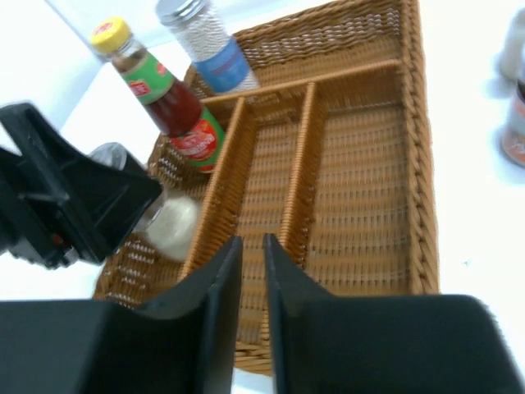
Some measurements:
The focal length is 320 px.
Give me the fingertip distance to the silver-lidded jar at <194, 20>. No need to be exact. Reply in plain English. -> About 11 inches.
